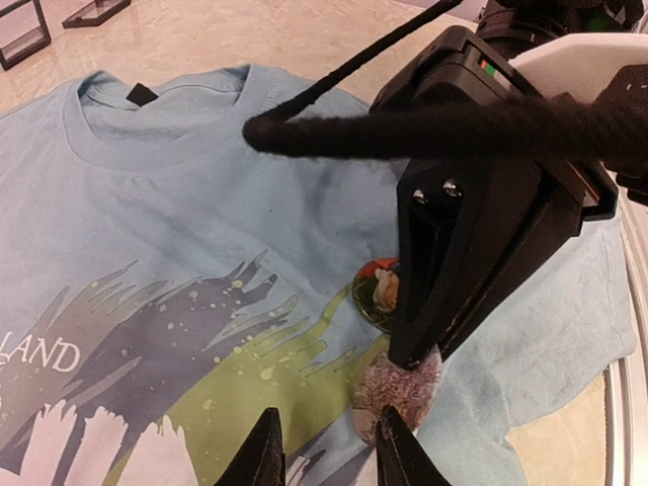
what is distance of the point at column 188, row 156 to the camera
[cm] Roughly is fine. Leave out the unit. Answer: 20
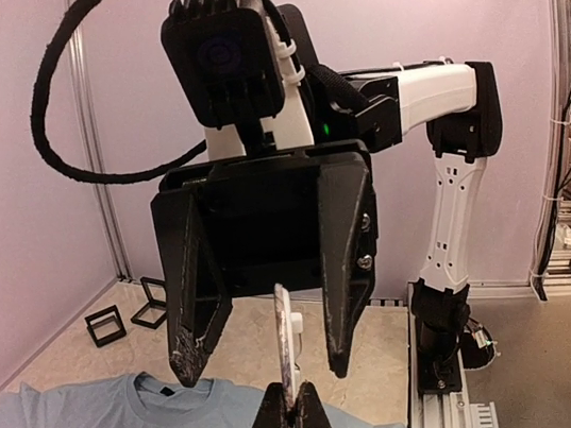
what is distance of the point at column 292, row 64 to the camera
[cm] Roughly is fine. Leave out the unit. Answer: 15
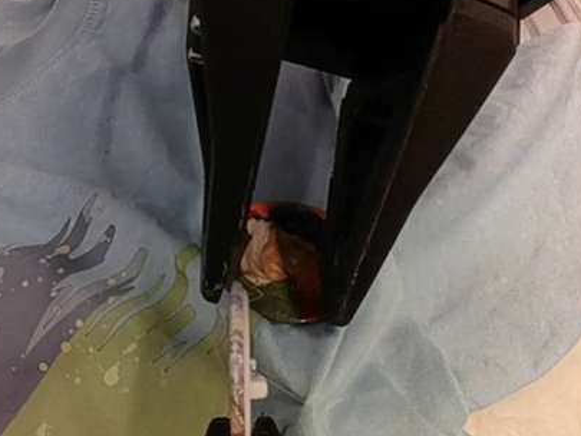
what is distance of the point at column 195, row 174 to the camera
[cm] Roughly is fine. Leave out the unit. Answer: 17
